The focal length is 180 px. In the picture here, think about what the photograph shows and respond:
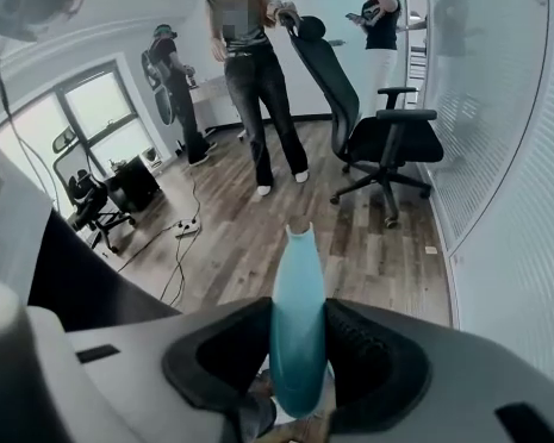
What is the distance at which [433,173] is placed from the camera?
0.953m

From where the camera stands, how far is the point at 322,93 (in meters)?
2.133

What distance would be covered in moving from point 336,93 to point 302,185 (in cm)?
80.2

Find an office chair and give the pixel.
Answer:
(383,139)

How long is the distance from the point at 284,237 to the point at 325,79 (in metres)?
0.889

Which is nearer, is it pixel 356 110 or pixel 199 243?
pixel 356 110

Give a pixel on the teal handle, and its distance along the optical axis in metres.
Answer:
[299,325], 0.090 metres

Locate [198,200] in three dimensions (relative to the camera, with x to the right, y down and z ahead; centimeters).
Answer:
(-75.2, -19.3, 166.0)

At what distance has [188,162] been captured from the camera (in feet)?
7.778

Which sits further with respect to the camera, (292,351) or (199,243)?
(199,243)

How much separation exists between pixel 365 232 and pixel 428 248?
0.373 m

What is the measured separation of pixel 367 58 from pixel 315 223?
2.201 metres

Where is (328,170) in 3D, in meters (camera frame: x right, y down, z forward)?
(0.445, -0.448, 1.487)

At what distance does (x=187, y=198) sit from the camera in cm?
174.6

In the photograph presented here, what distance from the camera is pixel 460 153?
1.943 feet

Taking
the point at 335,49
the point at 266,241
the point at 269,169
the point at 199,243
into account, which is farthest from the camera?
the point at 335,49

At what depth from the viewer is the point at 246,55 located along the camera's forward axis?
87.7cm

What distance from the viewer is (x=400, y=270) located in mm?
751

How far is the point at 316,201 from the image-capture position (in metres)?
1.255
